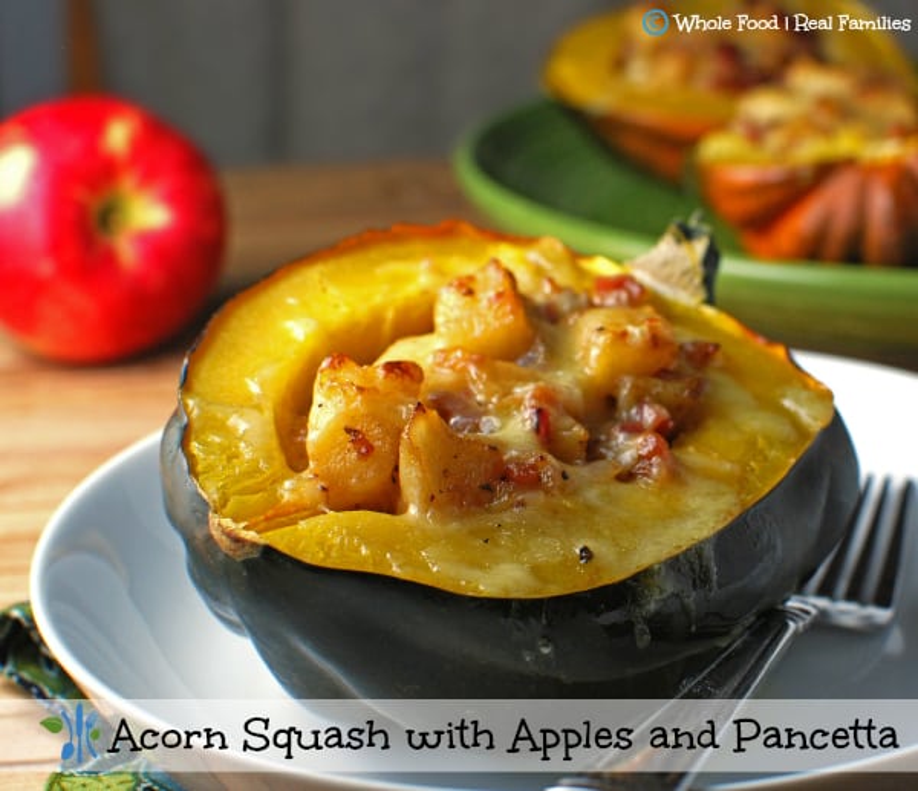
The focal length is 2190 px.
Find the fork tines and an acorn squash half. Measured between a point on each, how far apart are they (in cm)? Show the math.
Fork tines: pixel (865, 557), depth ≈ 44.2 cm
Acorn squash half: pixel (498, 468), depth ≈ 37.2 cm
Gap across the image ≈ 7.8 cm
Depth gap = 44.2 − 37.2 = 7.0 cm
Distance = √(gap across the image² + depth gap²) = √(7.8² + 7.0²) = 10.5 cm
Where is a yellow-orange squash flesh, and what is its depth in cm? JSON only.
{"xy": [484, 531], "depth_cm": 36.4}
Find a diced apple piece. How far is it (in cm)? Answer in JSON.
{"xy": [360, 430], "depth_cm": 37.1}
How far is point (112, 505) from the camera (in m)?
0.445
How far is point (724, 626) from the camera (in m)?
0.383
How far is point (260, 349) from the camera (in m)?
0.405
